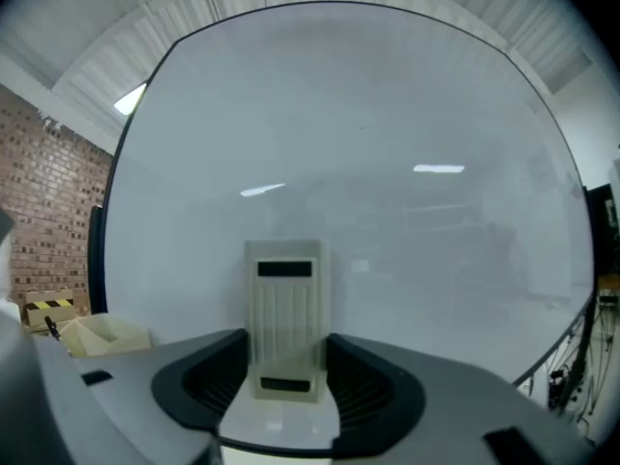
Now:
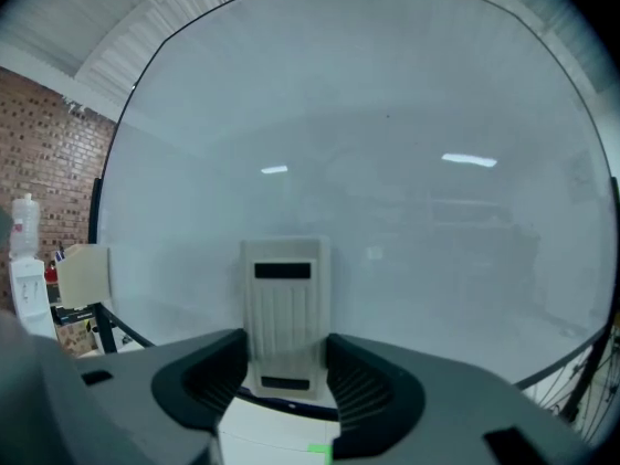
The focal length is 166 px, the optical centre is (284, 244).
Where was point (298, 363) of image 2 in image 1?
moved
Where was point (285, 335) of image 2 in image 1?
moved
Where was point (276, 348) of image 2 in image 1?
moved
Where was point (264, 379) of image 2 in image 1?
on the gripper
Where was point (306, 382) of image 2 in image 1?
on the gripper
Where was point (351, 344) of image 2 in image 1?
on the gripper
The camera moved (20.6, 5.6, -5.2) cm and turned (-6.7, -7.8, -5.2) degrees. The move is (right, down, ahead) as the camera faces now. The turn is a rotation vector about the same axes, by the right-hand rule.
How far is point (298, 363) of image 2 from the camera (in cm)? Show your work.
Same point in image 1: it moved, so can't triangulate
Depth by eye ≈ 8.9 cm
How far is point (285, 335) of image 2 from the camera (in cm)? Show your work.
Same point in image 1: it moved, so can't triangulate
Depth by eye ≈ 9.1 cm
